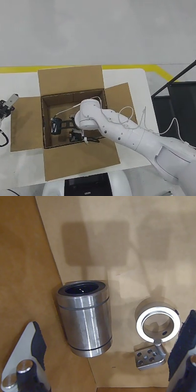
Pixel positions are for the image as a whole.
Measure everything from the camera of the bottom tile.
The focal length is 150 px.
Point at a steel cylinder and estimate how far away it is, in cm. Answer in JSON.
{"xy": [84, 318], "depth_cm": 13.4}
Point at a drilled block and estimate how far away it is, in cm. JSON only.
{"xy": [147, 358], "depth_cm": 19.2}
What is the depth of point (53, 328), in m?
0.15
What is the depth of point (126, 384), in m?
0.25
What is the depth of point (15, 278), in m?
0.11
